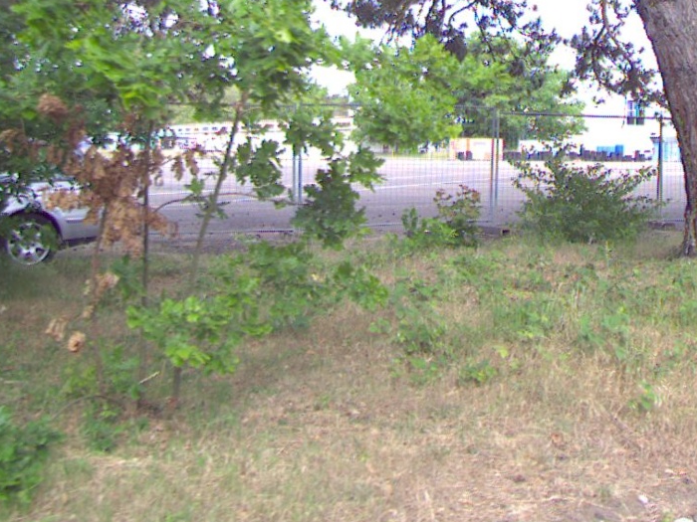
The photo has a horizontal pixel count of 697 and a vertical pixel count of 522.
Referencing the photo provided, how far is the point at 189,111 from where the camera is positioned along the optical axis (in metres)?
4.05

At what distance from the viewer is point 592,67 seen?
16.4 meters

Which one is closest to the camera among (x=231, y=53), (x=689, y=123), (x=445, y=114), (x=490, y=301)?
(x=231, y=53)

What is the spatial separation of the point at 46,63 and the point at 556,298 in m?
4.07

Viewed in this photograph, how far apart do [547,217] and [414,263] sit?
15.5ft

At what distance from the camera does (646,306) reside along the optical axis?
6.54m

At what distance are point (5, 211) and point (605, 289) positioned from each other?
535 centimetres

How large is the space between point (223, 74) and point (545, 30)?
12714 mm

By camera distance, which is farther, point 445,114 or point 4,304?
point 4,304

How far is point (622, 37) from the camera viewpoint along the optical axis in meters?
14.7

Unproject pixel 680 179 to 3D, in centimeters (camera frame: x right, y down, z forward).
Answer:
(344, -81, 996)

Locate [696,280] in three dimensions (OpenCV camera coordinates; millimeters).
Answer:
(2742, 144, 7652)

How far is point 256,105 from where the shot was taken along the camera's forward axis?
392 cm

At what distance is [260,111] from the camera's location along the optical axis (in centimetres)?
410

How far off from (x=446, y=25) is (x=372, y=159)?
12.3m

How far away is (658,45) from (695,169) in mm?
1283

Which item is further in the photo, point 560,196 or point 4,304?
point 560,196

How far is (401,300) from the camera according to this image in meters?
6.95

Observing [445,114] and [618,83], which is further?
[618,83]

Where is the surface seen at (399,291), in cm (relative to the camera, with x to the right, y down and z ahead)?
(41, 22, 776)

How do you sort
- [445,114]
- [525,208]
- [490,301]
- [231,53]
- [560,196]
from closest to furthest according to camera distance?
[231,53], [445,114], [490,301], [525,208], [560,196]

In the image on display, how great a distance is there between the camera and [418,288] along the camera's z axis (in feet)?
25.4

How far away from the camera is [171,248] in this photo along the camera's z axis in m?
12.1
